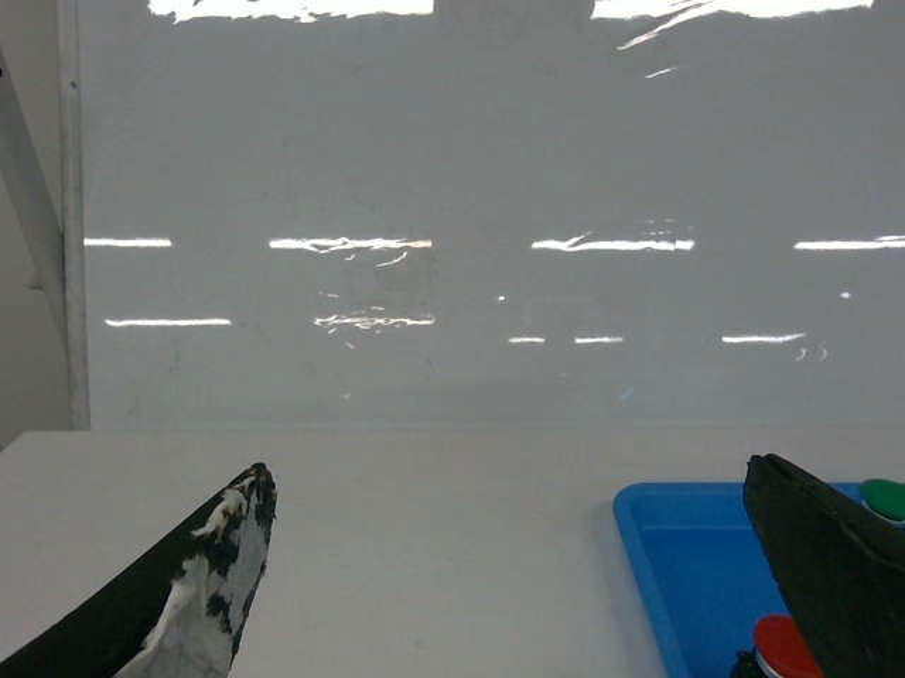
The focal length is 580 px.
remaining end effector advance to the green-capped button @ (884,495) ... 0.22 metres.
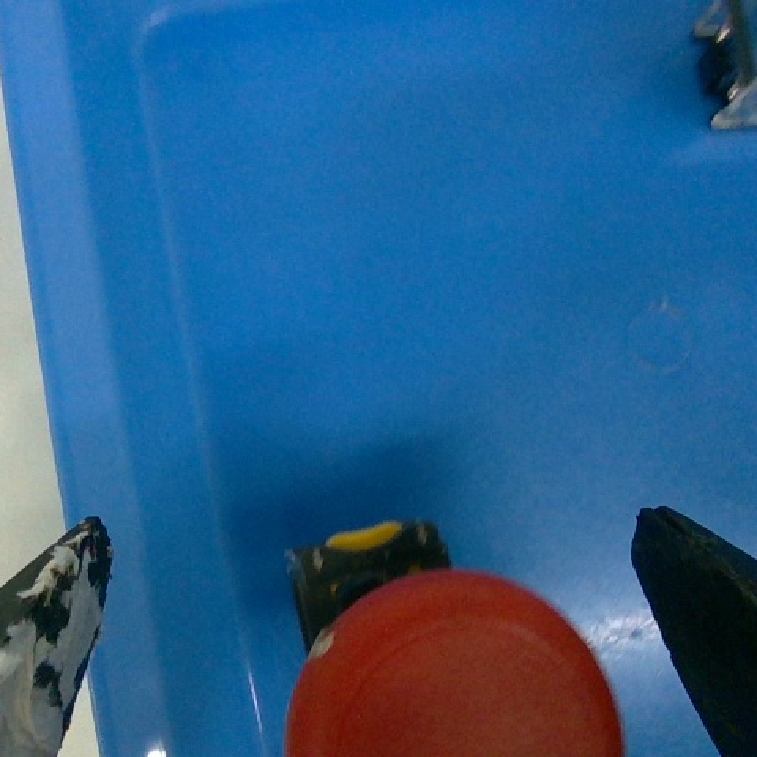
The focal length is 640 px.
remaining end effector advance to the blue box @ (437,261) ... 0.07 metres.
